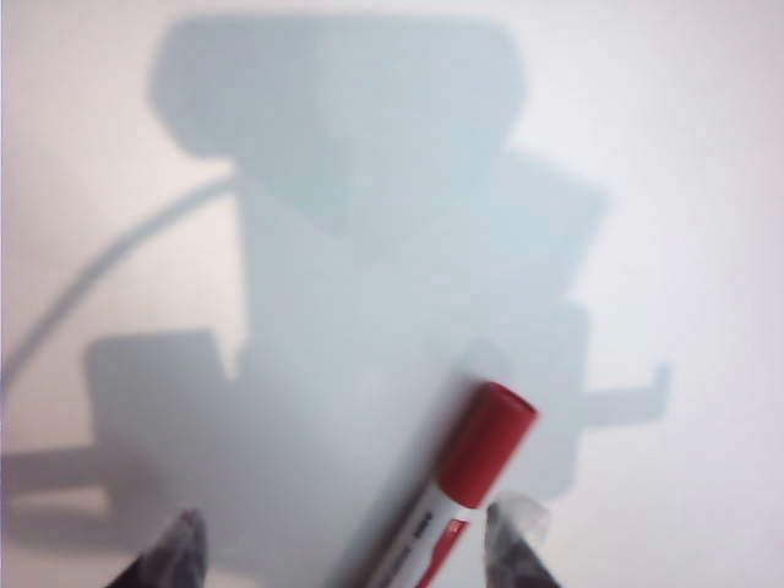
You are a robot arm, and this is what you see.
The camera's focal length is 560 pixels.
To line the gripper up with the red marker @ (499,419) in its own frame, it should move 0.036 m right and 0.030 m down.
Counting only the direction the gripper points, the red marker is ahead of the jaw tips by 0.052 m.
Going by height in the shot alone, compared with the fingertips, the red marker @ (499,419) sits higher.
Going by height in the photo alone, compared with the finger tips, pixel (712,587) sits lower.
